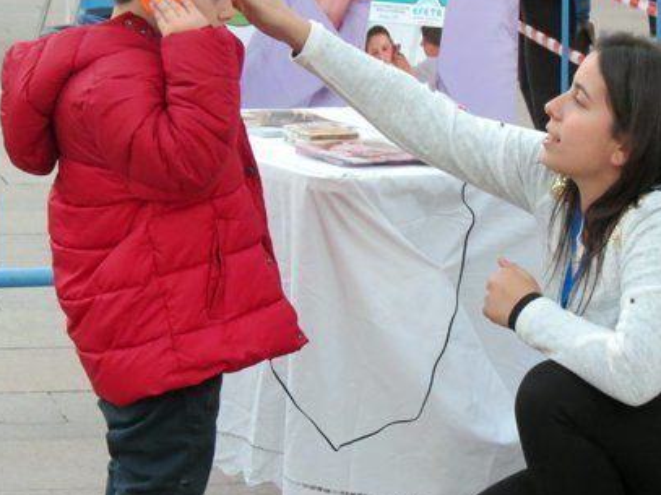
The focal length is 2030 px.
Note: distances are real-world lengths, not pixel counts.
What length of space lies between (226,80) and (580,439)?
86 centimetres

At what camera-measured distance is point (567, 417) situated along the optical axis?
11.3 feet

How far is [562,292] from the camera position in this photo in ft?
12.0

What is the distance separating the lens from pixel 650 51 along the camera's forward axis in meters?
3.51

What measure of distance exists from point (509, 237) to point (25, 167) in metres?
1.04

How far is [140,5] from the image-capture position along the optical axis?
133 inches

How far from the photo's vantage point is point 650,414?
344 cm

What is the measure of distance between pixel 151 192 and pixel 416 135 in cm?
65

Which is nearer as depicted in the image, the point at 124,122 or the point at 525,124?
the point at 124,122

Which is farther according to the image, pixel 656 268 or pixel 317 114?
pixel 317 114

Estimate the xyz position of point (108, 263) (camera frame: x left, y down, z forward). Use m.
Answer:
(0.37, 0.03, 3.40)

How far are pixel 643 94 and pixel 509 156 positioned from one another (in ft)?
1.25

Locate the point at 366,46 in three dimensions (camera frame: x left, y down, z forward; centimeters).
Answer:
(-8, -45, 459)

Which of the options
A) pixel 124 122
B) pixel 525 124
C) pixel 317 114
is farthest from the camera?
pixel 525 124

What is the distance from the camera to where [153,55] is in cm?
338

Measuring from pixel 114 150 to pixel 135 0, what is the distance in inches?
10.6

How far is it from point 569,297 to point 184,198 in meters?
0.73

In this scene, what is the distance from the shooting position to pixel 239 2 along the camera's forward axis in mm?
3672

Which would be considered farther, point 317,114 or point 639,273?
point 317,114

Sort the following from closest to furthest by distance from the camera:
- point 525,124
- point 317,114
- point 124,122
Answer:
point 124,122
point 317,114
point 525,124

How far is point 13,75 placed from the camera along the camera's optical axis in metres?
3.40

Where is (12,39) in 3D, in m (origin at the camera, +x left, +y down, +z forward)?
(1.82, -1.19, 11.70)

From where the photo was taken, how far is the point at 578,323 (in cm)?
341
